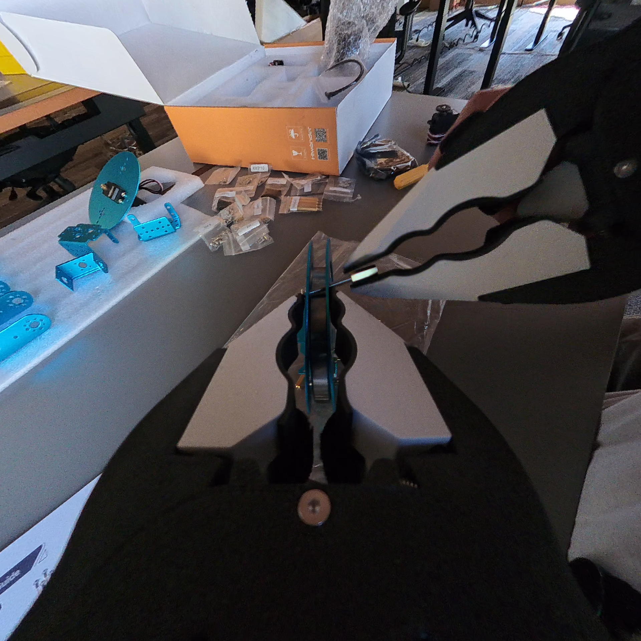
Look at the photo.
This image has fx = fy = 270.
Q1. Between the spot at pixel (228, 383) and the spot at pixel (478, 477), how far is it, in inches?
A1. 3 in

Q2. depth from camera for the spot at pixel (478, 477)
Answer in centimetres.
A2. 6 cm

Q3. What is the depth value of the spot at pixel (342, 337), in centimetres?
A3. 10 cm

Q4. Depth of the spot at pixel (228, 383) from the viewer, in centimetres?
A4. 8 cm

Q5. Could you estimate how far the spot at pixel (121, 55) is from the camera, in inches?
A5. 15 in

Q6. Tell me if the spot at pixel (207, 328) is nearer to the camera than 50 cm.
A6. Yes

